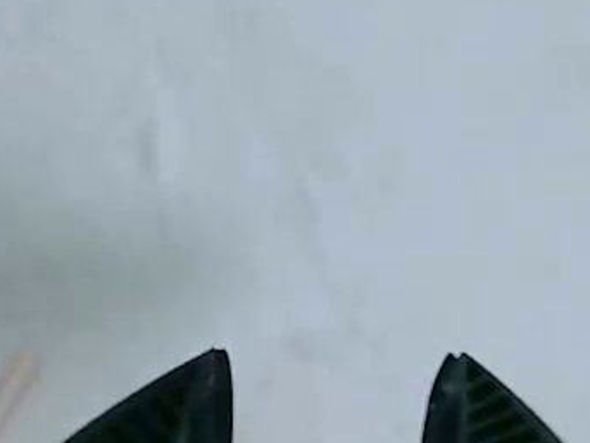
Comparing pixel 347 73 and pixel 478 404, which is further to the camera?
pixel 347 73

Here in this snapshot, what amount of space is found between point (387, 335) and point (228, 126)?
0.066 meters

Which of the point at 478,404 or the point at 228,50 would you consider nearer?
the point at 478,404

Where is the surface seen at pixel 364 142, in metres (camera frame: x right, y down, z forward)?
(0.017, -0.020, 0.196)

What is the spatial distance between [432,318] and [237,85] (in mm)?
76

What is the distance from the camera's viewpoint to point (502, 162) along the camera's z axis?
196 mm

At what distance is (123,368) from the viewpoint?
0.197 m

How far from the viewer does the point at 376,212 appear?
19.6 centimetres

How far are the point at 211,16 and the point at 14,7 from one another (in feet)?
0.159

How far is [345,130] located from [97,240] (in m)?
0.068

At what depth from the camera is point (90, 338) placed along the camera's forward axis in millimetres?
197

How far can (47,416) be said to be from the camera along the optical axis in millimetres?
197

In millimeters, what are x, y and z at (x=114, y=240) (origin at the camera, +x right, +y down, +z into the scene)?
(-46, 5, 197)

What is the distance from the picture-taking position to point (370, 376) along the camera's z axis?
197mm

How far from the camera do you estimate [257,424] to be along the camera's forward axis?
19.7 cm

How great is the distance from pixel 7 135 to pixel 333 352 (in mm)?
99

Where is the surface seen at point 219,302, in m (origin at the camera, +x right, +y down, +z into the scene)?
(-0.019, 0.021, 0.197)

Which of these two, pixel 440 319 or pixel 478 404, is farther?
pixel 440 319

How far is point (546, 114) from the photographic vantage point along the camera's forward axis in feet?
0.643

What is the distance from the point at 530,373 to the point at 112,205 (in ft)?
0.374

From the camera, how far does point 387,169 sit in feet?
0.644
